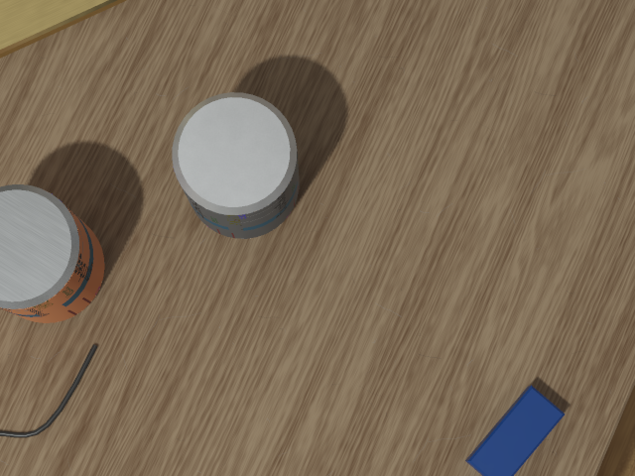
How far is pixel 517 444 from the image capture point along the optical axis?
919 mm

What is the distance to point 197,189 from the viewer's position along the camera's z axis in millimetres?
849

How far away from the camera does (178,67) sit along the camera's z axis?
3.191ft

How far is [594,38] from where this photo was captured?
0.975 m

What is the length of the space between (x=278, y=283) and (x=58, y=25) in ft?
0.742

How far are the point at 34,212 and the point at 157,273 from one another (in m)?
0.128

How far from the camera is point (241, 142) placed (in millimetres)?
853

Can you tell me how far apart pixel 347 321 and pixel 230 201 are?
14.5 centimetres

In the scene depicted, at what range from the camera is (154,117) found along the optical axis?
96.8 centimetres

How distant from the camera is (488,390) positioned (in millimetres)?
943

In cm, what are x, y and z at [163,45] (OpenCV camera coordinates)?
(-10.4, -13.0, 97.5)

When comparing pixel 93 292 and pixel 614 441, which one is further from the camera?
pixel 614 441

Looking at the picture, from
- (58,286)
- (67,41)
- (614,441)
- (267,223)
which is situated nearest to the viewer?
(58,286)

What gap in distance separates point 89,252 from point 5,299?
6.9cm

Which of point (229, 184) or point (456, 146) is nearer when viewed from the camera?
point (229, 184)

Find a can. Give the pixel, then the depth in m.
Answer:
(237, 165), 0.851 m

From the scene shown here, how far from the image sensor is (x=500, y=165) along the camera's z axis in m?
0.963

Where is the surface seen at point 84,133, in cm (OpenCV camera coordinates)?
(-15.5, -7.0, 96.6)
